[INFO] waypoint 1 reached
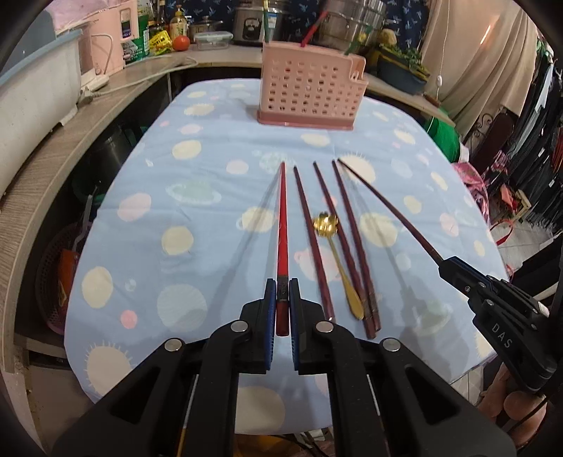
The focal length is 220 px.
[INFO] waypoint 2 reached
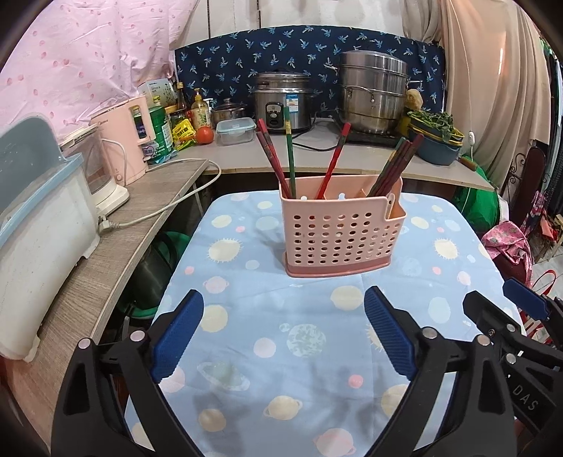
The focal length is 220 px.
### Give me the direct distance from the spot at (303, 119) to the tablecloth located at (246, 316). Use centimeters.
78.1 centimetres

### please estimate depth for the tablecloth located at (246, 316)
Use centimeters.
29.3 centimetres

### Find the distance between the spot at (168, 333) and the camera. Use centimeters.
6.8 centimetres

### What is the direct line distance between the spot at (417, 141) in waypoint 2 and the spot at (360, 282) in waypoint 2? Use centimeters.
22.6 centimetres

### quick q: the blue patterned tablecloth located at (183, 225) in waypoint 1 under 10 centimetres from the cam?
no

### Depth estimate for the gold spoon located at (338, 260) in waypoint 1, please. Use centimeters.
21.9 centimetres

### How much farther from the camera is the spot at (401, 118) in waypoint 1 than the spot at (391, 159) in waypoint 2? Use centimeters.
25.3 centimetres

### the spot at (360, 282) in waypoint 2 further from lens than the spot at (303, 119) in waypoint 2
no

